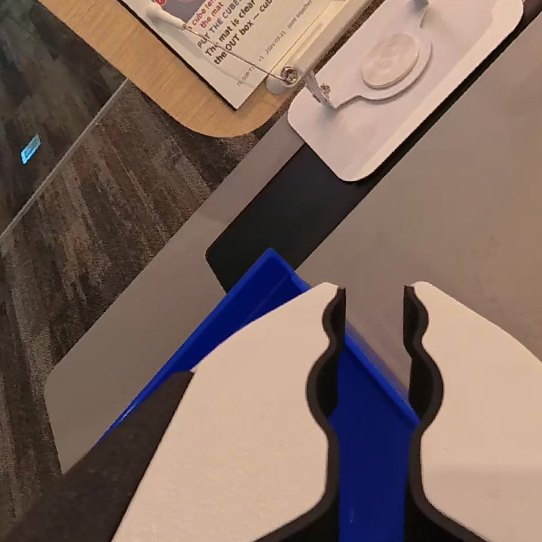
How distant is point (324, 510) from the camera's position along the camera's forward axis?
0.068 metres

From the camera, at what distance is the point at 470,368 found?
9.0 cm

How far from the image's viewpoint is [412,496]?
67 mm

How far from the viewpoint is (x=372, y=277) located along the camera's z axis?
0.441 meters

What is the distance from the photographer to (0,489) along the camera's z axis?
6.840ft

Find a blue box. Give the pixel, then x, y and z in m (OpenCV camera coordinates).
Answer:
[256, 291], at (-0.003, 0.019, 0.392)
